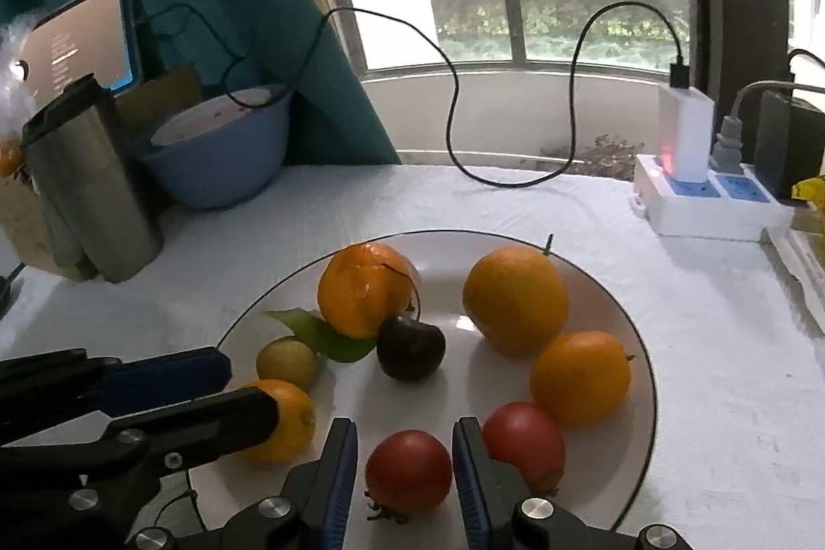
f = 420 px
The side of the image the red tomato at (408, 471) must move toward to reach the power strip is the right.
Vertical direction in the photo, the blue basin at (221, 149) to the dark cherry: down.
Given the location of the red tomato at (408, 471), the move that brings the dark cherry at (411, 348) there in camera terms is 0.002 m left, 0.030 m down and 0.052 m back.
Moving the white plate at (642, 400) over to the red tomato at (408, 471) requires a horizontal shift in the frame to the left.
If the robot picked up the small green fruit at (286, 360), it would carry it to the power strip by moving it to the right in the frame.
